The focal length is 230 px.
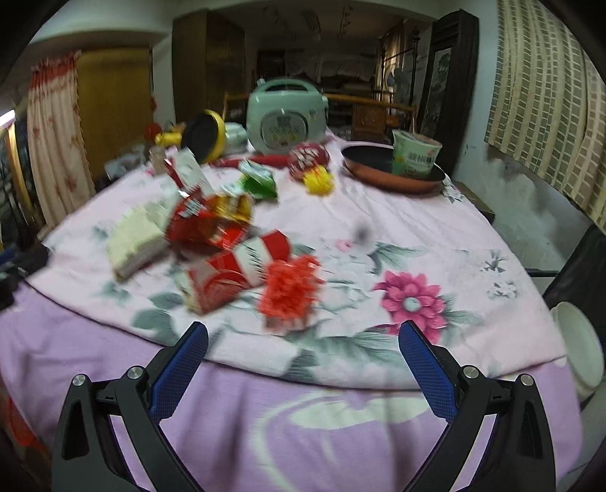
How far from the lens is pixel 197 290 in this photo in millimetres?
190

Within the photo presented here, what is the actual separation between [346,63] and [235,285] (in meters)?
5.429

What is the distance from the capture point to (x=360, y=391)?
6.00 inches

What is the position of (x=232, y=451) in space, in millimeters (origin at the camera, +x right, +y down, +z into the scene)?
(-49, 132, 112)

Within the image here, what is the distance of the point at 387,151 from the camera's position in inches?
23.08

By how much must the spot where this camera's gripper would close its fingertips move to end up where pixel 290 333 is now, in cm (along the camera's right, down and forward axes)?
(-1.2, 2.7, 6.0)

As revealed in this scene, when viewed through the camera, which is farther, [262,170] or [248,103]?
[248,103]

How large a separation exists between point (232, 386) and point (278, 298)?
0.264 ft

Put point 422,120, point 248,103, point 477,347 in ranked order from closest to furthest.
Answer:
point 477,347 < point 248,103 < point 422,120

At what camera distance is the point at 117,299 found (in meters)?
0.197

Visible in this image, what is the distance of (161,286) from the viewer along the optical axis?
0.221m

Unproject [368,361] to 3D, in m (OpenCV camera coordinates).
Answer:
(0.051, 0.082, 0.166)

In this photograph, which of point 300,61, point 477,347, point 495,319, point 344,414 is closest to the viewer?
point 344,414

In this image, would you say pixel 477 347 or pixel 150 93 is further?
pixel 150 93

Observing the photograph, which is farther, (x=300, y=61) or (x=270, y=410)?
(x=300, y=61)

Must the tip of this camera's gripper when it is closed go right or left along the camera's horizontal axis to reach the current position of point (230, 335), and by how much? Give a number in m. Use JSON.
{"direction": "left", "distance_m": 0.061}

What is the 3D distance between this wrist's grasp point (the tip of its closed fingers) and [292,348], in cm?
5.5

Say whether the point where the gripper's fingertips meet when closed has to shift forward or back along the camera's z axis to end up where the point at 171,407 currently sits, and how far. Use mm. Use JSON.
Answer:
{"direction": "back", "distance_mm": 68}

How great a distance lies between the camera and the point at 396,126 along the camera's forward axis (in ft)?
7.577

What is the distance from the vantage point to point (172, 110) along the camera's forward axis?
1.852m

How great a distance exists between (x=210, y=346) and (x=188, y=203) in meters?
0.155

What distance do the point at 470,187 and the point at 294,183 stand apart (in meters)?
1.530

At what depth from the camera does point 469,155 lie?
1.266 meters

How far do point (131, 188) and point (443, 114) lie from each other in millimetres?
1896

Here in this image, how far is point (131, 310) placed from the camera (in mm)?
188

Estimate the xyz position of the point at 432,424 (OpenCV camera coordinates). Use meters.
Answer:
(0.099, 0.127, 0.124)

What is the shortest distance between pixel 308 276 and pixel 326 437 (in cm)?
13.0
